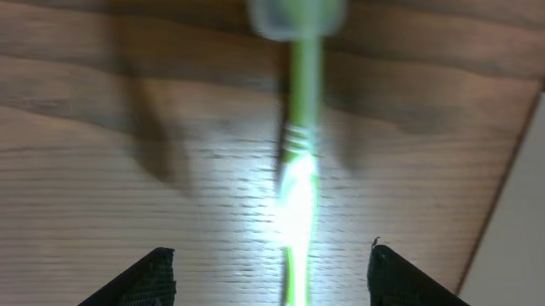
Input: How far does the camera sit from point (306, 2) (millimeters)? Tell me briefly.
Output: Point (306, 2) lies at roughly 89 millimeters from the camera.
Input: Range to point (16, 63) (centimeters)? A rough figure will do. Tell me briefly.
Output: From where the picture was taken, point (16, 63) is about 10 centimeters away.
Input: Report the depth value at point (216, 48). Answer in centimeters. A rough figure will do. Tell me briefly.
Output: Measured from the camera, point (216, 48) is 10 centimeters away.
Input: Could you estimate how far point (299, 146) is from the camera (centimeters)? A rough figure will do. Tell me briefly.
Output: In this image, the depth of point (299, 146) is roughly 11 centimeters.
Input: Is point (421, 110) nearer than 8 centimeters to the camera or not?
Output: Nope
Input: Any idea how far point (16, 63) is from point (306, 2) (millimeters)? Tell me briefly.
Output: The real-world distance between point (16, 63) and point (306, 2) is approximately 88 millimeters.
